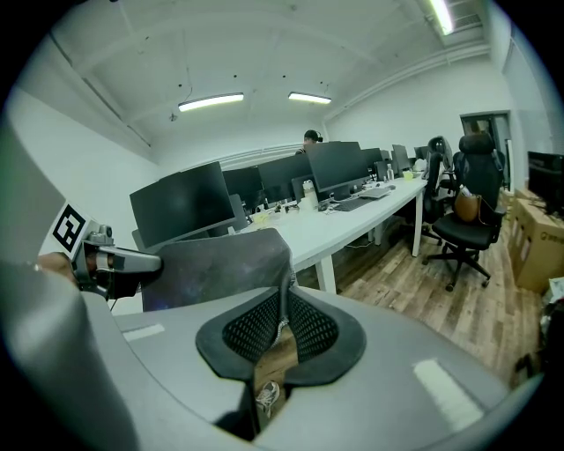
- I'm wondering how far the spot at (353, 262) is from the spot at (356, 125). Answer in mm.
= 3854
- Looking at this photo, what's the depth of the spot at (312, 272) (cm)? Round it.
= 134
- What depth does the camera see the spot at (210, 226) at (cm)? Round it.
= 62
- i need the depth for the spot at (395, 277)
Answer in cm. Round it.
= 94
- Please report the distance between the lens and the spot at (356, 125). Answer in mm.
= 3012
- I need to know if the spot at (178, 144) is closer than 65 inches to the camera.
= No.
